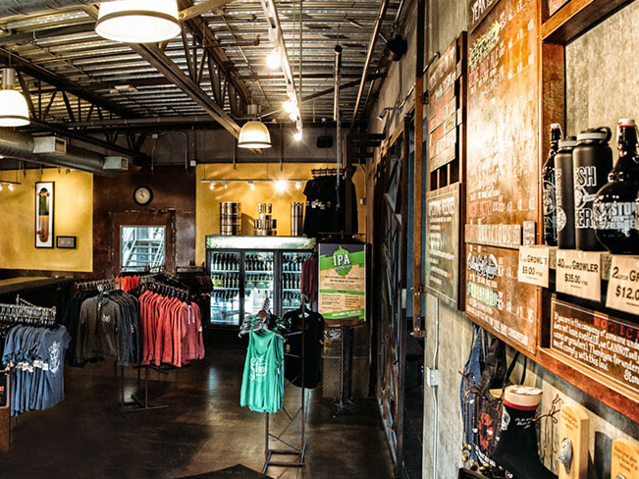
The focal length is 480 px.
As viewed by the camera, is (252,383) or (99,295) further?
(99,295)

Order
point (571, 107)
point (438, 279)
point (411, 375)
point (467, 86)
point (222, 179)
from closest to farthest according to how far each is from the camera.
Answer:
point (571, 107)
point (467, 86)
point (438, 279)
point (411, 375)
point (222, 179)

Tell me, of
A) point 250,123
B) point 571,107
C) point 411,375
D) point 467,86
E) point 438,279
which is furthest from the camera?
point 411,375

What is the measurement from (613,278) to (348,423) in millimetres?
4876

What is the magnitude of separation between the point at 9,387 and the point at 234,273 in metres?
4.95

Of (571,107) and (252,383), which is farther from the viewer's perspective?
(252,383)

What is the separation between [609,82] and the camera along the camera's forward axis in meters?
1.11

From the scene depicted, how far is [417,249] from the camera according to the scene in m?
2.97

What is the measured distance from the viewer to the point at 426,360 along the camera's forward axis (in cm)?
309

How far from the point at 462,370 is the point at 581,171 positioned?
1439mm

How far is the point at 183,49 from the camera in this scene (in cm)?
552

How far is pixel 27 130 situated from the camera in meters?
8.03

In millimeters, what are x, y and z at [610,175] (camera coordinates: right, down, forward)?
(550, -122, 886)

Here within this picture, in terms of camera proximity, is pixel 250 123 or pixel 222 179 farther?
pixel 222 179

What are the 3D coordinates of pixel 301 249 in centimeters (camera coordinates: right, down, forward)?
(-31, 18, 849)

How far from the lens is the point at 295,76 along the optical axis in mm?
6340

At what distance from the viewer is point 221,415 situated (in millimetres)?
5419

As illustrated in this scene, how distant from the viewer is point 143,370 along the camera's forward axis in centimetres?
747

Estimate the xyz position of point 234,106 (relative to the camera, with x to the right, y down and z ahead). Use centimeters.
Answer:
(-118, -185, 665)

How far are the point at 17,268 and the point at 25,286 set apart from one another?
118 inches

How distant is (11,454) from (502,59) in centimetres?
520

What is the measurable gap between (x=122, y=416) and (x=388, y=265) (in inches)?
135

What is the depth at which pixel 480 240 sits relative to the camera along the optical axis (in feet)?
6.01
